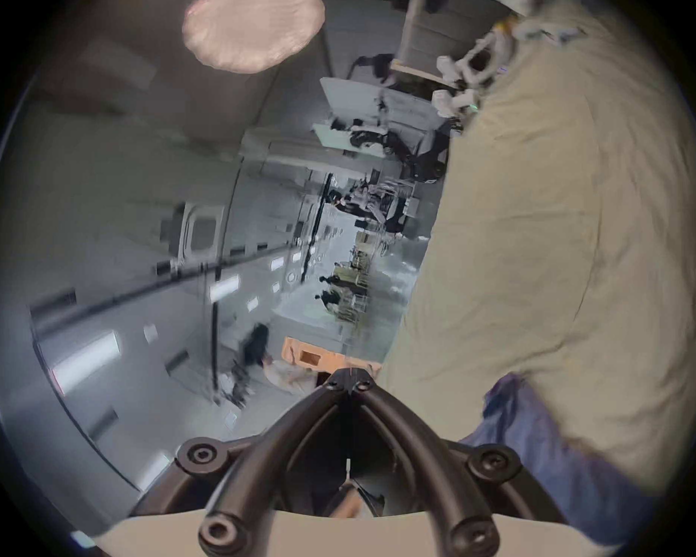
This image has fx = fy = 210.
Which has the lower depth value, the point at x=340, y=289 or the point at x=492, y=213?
point at x=492, y=213
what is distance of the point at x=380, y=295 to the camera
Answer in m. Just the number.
4.55
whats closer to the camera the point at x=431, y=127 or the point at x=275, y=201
point at x=431, y=127
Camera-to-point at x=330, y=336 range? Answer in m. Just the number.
7.07
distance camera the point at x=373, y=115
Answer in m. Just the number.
2.74
